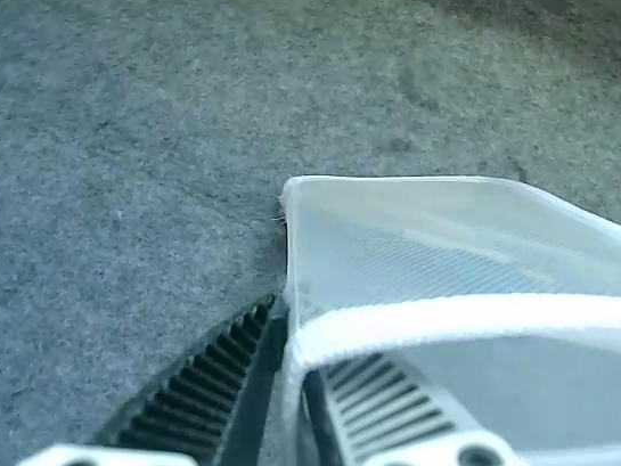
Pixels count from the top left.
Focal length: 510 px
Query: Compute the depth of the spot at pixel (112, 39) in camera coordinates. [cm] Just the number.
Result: 33.6
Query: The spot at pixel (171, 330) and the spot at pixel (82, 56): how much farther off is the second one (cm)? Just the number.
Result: 5.8
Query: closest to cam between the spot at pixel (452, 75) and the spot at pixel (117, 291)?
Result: spot at pixel (117, 291)
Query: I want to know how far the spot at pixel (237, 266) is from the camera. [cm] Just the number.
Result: 28.6
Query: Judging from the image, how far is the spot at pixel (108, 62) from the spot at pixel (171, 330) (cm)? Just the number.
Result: 18.0
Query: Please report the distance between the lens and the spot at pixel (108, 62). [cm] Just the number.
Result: 33.0
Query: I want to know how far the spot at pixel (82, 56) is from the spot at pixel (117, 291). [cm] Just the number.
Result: 15.9
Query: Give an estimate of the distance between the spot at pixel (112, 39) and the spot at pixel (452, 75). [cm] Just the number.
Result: 22.5
